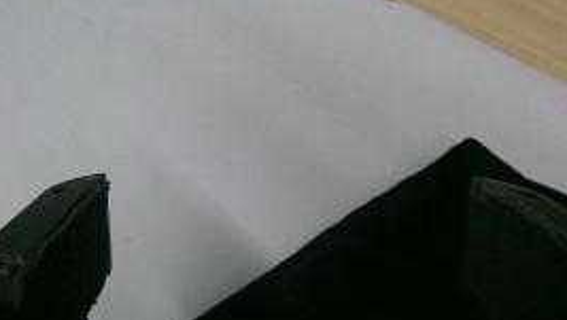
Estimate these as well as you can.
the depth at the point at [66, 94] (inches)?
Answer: Maybe 6.2 in.
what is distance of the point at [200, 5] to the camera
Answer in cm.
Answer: 17.8 cm or so.
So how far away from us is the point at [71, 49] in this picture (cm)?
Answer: The point at [71, 49] sits about 16.9 cm away.
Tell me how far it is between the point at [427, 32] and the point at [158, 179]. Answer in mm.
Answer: About 105 mm apart.
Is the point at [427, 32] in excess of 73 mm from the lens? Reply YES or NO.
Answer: YES
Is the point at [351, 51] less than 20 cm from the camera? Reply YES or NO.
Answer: YES
